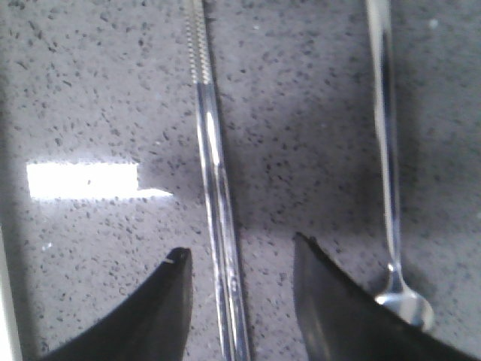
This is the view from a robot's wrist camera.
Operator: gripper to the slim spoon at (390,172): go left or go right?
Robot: Right
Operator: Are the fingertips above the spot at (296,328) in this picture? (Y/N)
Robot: Y
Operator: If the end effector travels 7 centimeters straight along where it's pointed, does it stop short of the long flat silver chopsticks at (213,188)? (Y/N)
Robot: N
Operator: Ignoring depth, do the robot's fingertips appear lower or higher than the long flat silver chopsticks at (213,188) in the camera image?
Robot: Lower
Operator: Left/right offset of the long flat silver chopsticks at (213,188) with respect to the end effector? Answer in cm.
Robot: 1.4 centimeters left
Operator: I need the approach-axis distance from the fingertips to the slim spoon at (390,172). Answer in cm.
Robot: 5.4 centimeters
